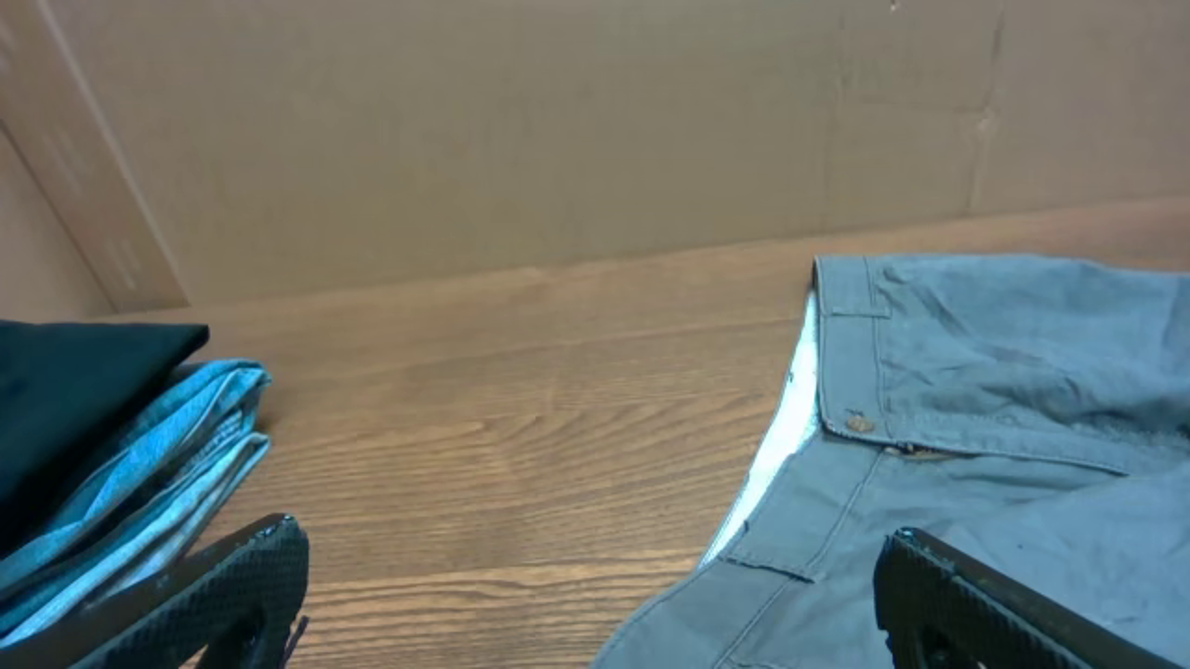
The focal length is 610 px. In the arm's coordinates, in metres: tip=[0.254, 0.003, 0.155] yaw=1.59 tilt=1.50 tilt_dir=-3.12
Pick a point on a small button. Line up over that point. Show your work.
Small button: at (858, 424)
Where the gripper would land: below the image
Error right in the image ≈ 0.140 m
Error up in the image ≈ 0.218 m
Image right, in the arm's axes = (cos(yaw), sin(yaw)) = (cos(1.59), sin(1.59)) = (-0.019, 1.000)
Image up, in the arm's axes = (-sin(yaw), cos(yaw)) = (-1.000, -0.019)
Move = error right × image right + error up × image up = 0.140 × (-0.019, 1.000) + 0.218 × (-1.000, -0.019) = (-0.221, 0.136) m
Goal = tip + move = (0.254, 0.003) + (-0.221, 0.136) = (0.033, 0.139) m
Distance to move = √((-0.221)² + 0.136²) = 0.259 m
Lined up to begin with (within 0.02 m)? 0.259 ≥ 0.02, so no
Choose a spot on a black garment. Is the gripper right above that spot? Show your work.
Black garment: at (84, 372)
Where the gripper would land: below the image
Error right in the image ≈ -0.286 m
Error up in the image ≈ 0.205 m
Image right, in the arm's axes = (cos(yaw), sin(yaw)) = (cos(1.59), sin(1.59)) = (-0.019, 1.000)
Image up, in the arm's axes = (-sin(yaw), cos(yaw)) = (-1.000, -0.019)
Move = error right × image right + error up × image up = -0.286 × (-0.019, 1.000) + 0.205 × (-1.000, -0.019) = (-0.200, -0.290) m
Goal = tip + move = (0.254, 0.003) + (-0.200, -0.290) = (0.054, -0.287) m
Distance to move = √((-0.200)² + (-0.290)²) = 0.352 m
Lined up (within 0.02 m)? 0.352 ≥ 0.02, so no
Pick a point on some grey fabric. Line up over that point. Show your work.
Grey fabric: at (1006, 359)
Where the gripper would land: below the image
Error right in the image ≈ 0.255 m
Error up in the image ≈ 0.268 m
Image right, in the arm's axes = (cos(yaw), sin(yaw)) = (cos(1.59), sin(1.59)) = (-0.019, 1.000)
Image up, in the arm's axes = (-sin(yaw), cos(yaw)) = (-1.000, -0.019)
Move = error right × image right + error up × image up = 0.255 × (-0.019, 1.000) + 0.268 × (-1.000, -0.019) = (-0.273, 0.250) m
Goal = tip + move = (0.254, 0.003) + (-0.273, 0.250) = (-0.019, 0.253) m
Distance to move = √((-0.273)² + 0.250²) = 0.370 m
Lined up to begin with (within 0.02 m)? 0.370 ≥ 0.02, so no
